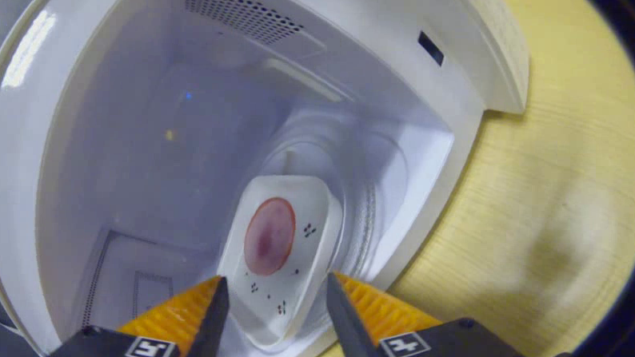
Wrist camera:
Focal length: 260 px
> Need depth of the point at x=380, y=57 from the camera. (in metres)
0.093
> Could you figure out which of the point at x=421, y=212 and the point at x=195, y=163 is farther away?
point at x=195, y=163
> What depth does the camera see the point at x=343, y=298 at? (in metres)
0.116
